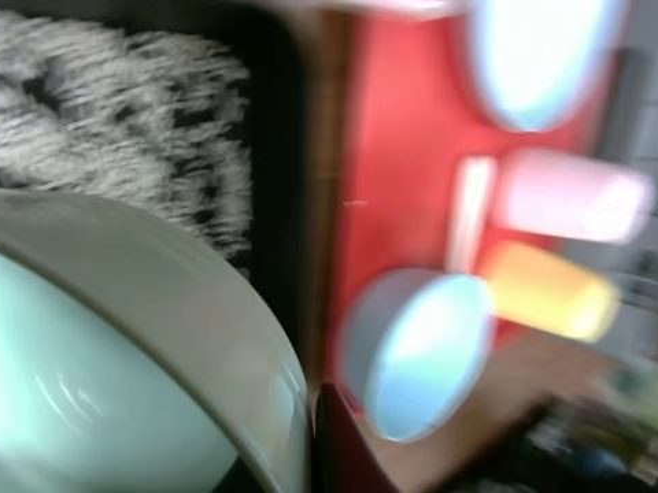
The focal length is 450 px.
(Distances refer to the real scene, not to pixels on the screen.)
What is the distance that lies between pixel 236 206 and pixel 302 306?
0.194ft

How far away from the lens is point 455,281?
29.8 centimetres

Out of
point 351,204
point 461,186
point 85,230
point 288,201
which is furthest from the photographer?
point 461,186

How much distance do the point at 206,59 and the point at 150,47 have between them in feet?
0.078

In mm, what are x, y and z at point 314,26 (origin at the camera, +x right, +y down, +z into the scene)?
(-7, -108, 217)

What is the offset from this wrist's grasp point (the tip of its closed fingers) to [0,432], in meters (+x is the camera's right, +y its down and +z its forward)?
(-0.081, 0.015, 0.017)

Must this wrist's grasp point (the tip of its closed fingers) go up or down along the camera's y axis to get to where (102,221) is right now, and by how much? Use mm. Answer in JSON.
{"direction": "up", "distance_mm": 39}

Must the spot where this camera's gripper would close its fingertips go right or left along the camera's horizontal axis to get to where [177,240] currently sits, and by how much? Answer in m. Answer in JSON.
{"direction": "left", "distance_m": 0.028}

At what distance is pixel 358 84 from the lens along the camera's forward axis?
9.65 inches

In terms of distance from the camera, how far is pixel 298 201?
206mm

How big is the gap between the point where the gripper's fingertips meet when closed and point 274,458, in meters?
0.034

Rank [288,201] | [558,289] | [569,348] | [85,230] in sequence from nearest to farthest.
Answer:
[85,230] → [288,201] → [558,289] → [569,348]

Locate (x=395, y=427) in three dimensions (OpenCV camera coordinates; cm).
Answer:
(4.4, 12.1, 29.7)

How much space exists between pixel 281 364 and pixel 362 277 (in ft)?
0.694

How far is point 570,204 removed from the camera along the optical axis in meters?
0.351

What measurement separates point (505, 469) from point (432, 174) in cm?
42.0

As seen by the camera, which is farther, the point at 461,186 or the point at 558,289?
the point at 558,289

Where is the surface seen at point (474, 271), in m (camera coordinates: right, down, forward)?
(0.128, 0.022, 0.397)

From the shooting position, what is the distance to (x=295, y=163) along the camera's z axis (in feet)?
0.660

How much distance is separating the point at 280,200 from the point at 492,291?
10.36 inches

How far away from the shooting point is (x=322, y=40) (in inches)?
8.84

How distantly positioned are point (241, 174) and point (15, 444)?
0.137m

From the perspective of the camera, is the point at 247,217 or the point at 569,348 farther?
the point at 569,348

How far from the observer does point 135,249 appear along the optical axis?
7.8cm

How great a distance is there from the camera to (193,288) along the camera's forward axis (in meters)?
0.081

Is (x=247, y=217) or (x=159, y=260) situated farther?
(x=247, y=217)

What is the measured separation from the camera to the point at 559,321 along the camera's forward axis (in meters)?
0.373
